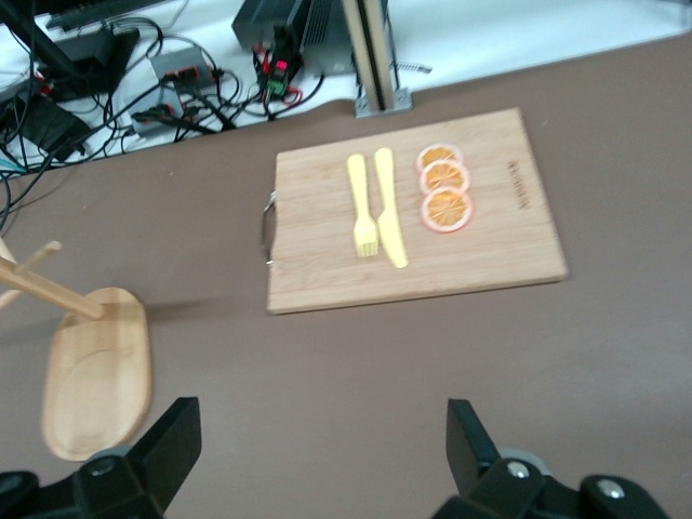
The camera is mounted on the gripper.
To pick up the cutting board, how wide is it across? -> About 32.7 cm, judging by the image.
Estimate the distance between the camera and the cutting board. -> I'd estimate 45.3 cm.
